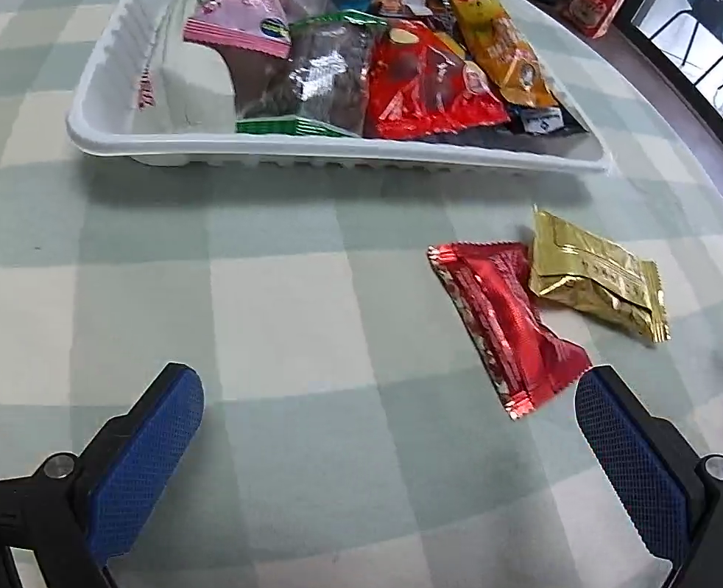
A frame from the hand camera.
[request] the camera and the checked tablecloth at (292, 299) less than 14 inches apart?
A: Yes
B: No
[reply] A
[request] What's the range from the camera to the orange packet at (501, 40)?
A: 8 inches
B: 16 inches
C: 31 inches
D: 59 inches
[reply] A
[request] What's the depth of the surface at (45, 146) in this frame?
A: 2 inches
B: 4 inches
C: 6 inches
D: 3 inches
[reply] C
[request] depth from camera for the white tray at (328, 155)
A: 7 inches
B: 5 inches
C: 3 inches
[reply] A
